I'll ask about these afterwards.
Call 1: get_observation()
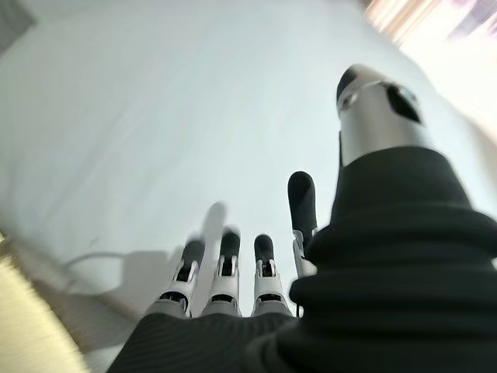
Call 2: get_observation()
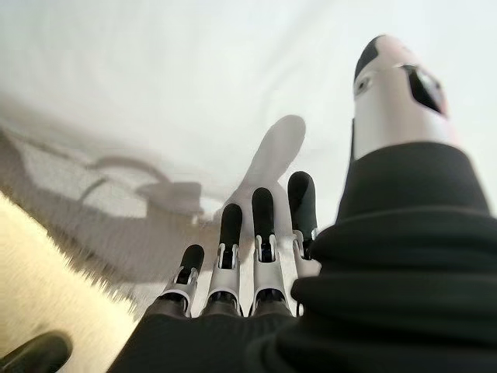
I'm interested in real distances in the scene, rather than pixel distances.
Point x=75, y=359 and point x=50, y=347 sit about 34 mm from each other.
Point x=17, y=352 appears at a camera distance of 289 mm.
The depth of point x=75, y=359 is 309 mm.
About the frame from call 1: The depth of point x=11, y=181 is 169 mm.
